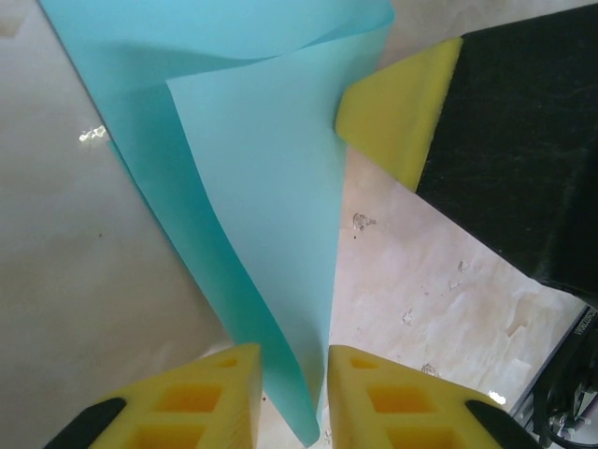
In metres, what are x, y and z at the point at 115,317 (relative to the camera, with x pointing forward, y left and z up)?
(0.085, 0.041, -0.021)

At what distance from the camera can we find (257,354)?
0.08 meters

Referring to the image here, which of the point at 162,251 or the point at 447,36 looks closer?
the point at 162,251

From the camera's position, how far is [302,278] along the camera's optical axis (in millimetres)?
118

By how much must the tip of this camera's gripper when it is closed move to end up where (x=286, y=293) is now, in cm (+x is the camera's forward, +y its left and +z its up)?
(2.1, 0.3, 1.4)

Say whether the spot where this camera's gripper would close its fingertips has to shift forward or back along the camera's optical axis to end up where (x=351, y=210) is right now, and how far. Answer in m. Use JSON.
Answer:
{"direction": "forward", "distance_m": 0.034}

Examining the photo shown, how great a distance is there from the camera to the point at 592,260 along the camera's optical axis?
7.0cm

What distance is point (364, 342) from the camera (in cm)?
14.4

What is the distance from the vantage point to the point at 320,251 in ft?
0.40

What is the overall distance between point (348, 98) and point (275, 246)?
1.92 inches

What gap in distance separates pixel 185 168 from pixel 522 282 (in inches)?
9.22

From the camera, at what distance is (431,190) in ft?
0.26

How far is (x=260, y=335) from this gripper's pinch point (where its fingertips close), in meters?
0.02

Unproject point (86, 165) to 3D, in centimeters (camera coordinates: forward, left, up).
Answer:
(7.6, 4.3, 1.3)

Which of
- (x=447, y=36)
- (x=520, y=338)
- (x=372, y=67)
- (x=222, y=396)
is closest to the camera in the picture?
(x=222, y=396)

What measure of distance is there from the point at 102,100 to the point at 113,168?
14mm

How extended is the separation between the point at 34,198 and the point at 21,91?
0.02 meters

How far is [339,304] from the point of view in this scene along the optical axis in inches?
5.18

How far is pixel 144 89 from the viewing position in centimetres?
8.0

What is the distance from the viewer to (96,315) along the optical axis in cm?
8.2

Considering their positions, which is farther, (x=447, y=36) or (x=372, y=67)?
(x=447, y=36)

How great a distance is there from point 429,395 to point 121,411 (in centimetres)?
5.4

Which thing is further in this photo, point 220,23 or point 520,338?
point 520,338

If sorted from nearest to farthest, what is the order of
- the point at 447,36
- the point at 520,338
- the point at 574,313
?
the point at 447,36, the point at 520,338, the point at 574,313

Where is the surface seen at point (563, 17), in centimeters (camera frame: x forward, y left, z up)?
(6.5, -4.8, 3.8)

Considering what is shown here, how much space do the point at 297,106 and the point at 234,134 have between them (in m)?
0.02

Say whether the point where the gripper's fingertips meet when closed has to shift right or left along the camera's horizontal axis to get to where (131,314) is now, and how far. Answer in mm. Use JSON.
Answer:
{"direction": "left", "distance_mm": 39}
